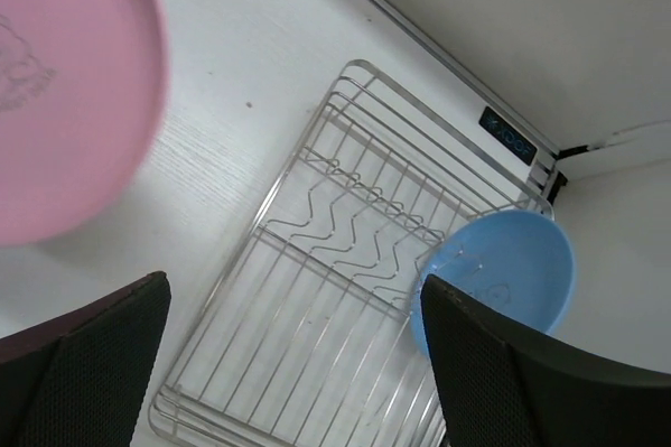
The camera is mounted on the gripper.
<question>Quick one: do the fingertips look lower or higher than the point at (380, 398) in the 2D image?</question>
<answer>Higher</answer>
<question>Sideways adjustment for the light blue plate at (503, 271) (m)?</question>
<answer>0.219 meters right</answer>
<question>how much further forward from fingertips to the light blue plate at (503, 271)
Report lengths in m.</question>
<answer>~0.197 meters</answer>
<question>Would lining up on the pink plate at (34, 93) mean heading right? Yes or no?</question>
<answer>No</answer>
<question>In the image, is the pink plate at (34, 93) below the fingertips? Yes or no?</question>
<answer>No</answer>
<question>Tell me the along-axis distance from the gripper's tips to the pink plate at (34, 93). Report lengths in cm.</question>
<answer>~13.6 centimeters</answer>
